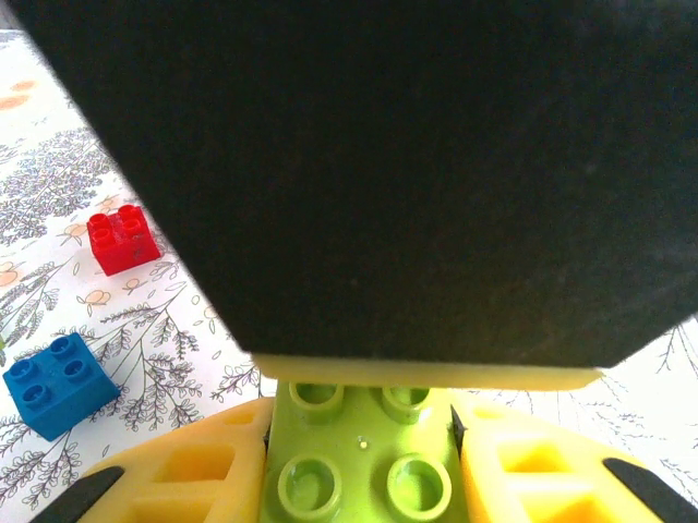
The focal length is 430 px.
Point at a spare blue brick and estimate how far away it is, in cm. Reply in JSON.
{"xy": [58, 384], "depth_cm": 17.6}
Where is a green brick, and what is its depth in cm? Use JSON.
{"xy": [349, 484], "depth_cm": 6.4}
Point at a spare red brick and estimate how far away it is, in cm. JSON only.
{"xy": [123, 239], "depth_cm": 24.0}
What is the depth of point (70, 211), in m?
0.29
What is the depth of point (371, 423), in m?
0.07
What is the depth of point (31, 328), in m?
0.22
